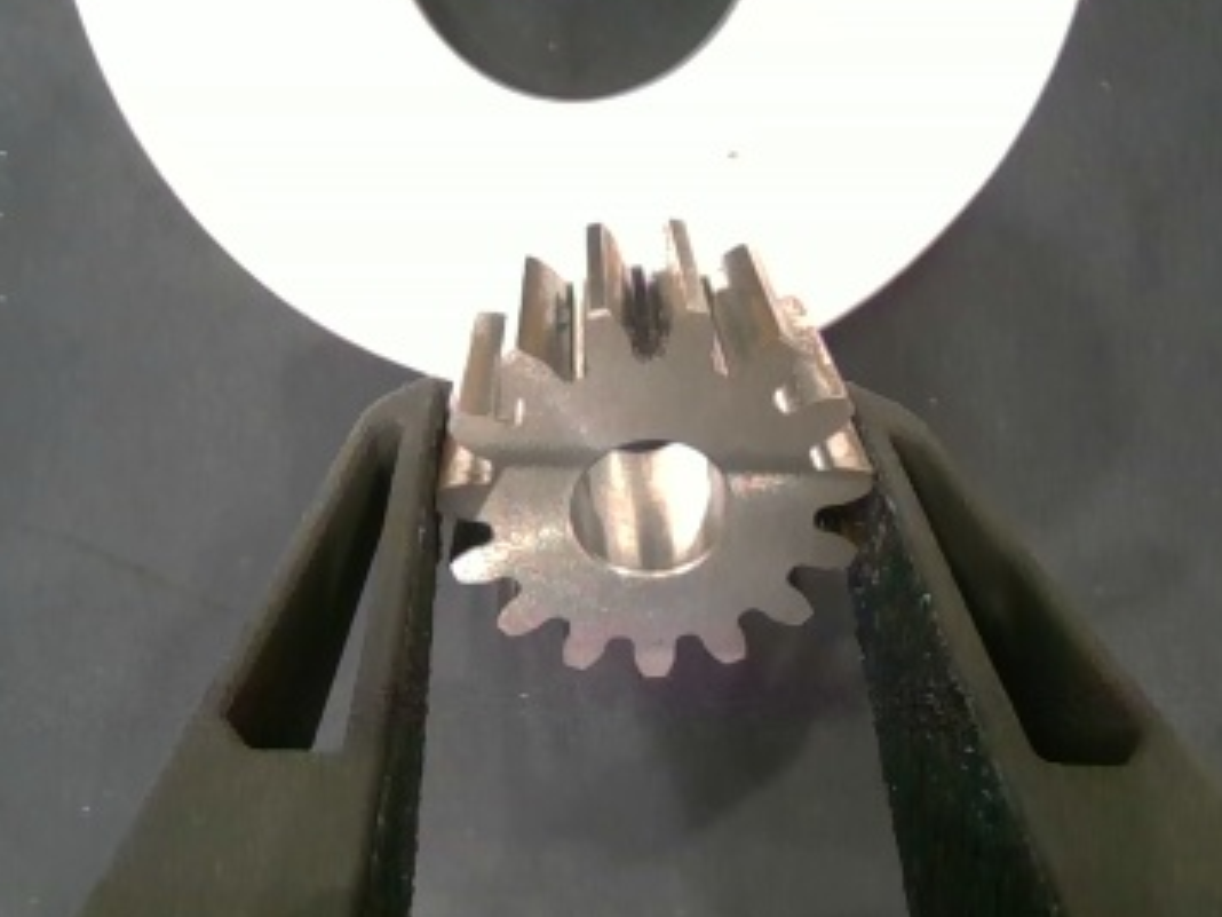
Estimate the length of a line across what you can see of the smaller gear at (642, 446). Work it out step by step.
Actual span ≈ 4.0 cm
Edge pixels: (450, 420), (868, 477)
Span in the image = √((868 − 450)² + (477 − 420)²) = 422 px
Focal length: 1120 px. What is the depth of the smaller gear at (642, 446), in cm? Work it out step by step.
Distance = focal length × actual span ÷ span in the image = 1120 × 4.0 ÷ 422 = 10.6 cm
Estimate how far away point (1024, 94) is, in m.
0.157
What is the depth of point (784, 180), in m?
0.163
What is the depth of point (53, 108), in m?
0.165
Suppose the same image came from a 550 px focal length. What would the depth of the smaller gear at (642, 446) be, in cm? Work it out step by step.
Distance = focal length × actual span ÷ span in the image = 550 × 4.0 ÷ 422 = 5.2 cm
